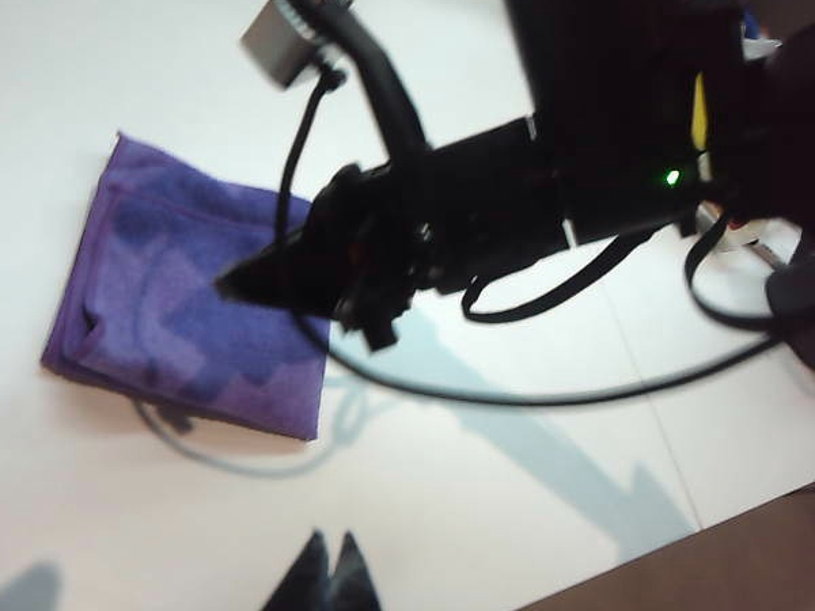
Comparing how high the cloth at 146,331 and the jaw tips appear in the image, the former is higher.
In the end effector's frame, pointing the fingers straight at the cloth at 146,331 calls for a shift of 12.3 centimeters to the left and 9.0 centimeters down.
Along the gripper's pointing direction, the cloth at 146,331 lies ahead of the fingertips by 21.5 centimeters.
